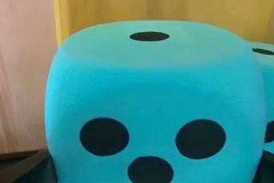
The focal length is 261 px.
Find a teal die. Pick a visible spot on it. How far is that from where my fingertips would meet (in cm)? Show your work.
Where the fingertips would meet: pixel (154, 156), depth ≈ 11.0 cm
Teal die: pixel (152, 126), depth ≈ 8.5 cm
Ahead = object depth - fingertip depth = 8.5 - 11.0 = -2.5 cm
Right of the fingertips ≈ -0.3 cm
Down from the fingertips ≈ -1.4 cm
Straight-line distance = √(ahead² + right² + down²) = √((-2.5)² + (-0.3)² + (-1.4)²) = 2.9 cm
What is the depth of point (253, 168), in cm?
9.4
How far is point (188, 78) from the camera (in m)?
0.081
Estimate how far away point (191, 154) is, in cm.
8.9
